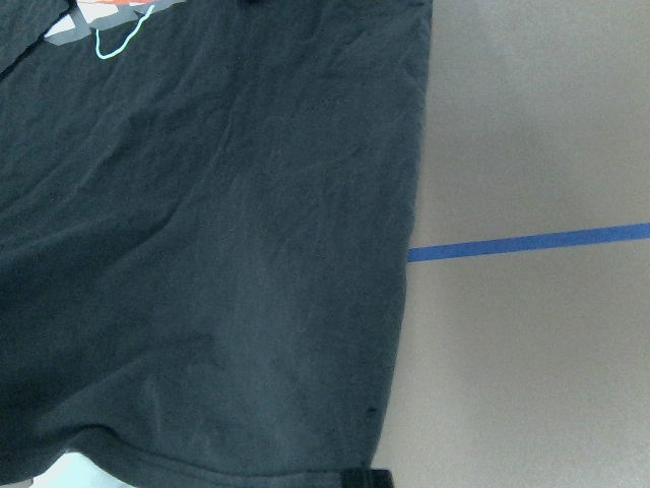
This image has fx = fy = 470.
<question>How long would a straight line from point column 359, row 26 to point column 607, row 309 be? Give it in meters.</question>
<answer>0.273 metres</answer>
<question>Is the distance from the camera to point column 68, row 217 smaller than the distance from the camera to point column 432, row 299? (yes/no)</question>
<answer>No</answer>
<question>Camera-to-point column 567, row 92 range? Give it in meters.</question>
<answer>0.326 metres</answer>
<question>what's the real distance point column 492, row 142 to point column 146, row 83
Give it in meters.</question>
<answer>0.304 metres</answer>
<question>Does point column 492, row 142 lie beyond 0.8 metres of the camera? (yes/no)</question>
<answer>No</answer>
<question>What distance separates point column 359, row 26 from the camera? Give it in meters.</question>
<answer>0.371 metres</answer>
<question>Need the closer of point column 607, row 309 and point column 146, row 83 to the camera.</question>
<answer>Point column 607, row 309</answer>
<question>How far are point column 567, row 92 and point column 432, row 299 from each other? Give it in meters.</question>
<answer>0.172 metres</answer>
